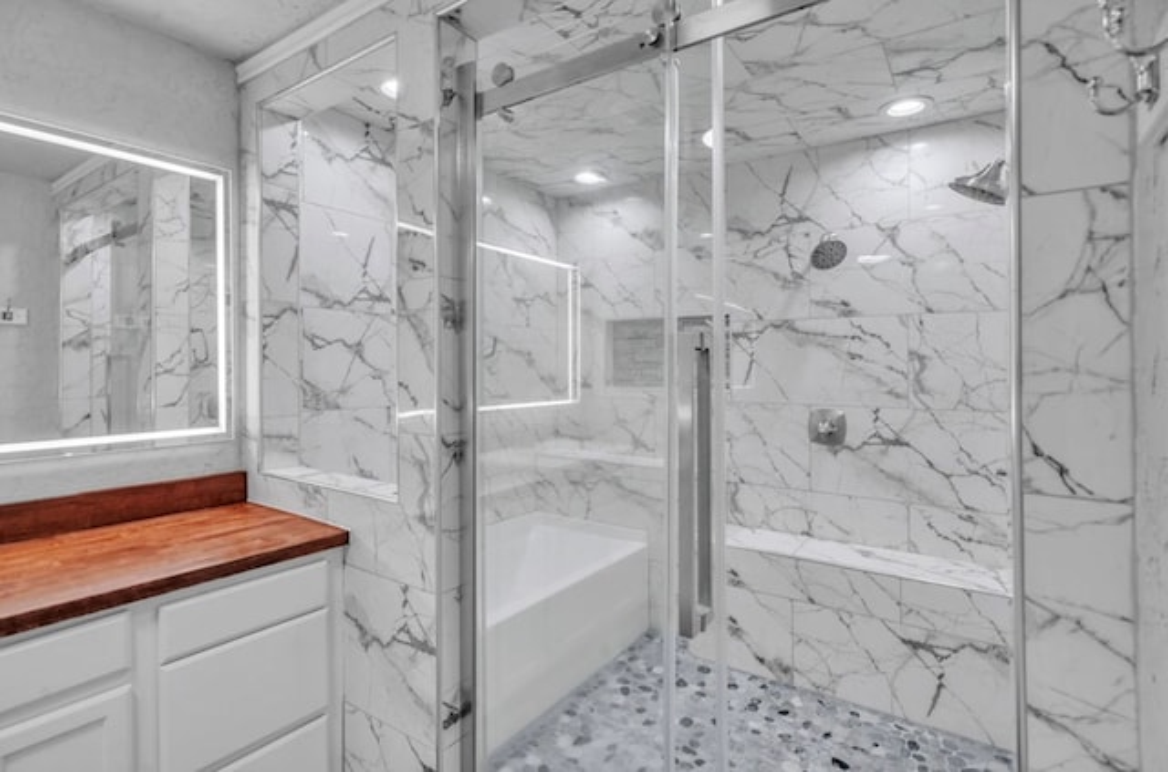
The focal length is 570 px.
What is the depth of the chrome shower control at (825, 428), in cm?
280.9
